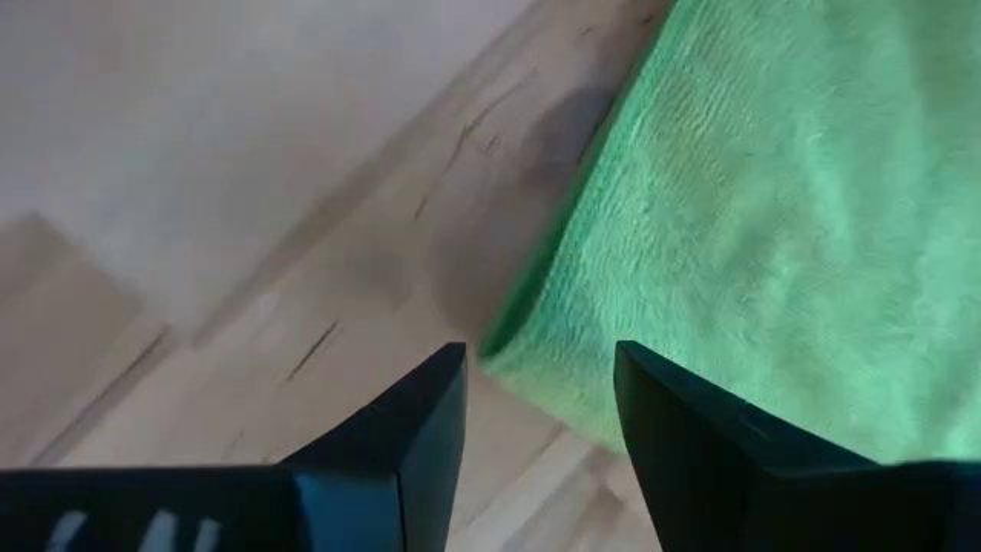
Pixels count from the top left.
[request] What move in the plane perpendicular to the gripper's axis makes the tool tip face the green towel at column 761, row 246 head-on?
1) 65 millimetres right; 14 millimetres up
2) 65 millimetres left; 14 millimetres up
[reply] 1)
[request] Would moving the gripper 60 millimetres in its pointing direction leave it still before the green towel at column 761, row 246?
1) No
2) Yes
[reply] 1)
